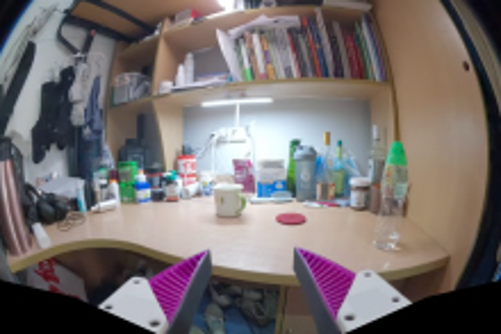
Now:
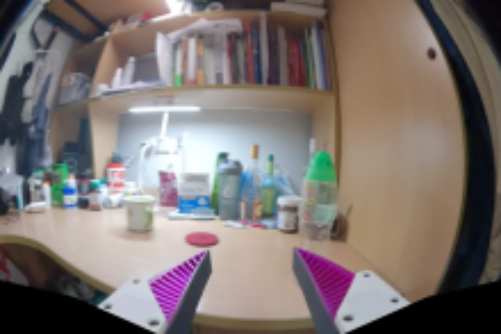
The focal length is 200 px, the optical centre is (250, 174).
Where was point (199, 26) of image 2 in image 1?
[259, 22]
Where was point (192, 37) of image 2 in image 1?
[254, 33]
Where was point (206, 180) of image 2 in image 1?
[281, 166]
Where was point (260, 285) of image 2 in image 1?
[353, 251]
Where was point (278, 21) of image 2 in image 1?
[332, 16]
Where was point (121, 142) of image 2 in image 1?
[187, 134]
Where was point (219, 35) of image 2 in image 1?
[279, 30]
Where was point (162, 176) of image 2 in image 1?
[237, 164]
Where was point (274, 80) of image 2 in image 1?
[339, 73]
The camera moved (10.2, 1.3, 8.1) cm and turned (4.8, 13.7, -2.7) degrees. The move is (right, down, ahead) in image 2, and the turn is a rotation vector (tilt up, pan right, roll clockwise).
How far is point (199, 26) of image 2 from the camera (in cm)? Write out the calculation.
Match in image 1: (259, 22)
Lens distortion: too large to triangulate
Estimated depth ≈ 57.0 cm
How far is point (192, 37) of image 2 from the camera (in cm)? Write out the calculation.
Match in image 1: (254, 33)
Lens distortion: too large to triangulate
Estimated depth ≈ 60.3 cm
